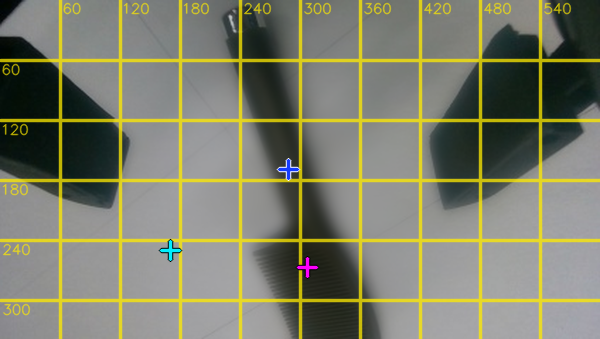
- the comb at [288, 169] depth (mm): 152
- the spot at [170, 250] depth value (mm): 177
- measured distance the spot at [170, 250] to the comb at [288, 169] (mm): 87
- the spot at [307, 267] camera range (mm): 166
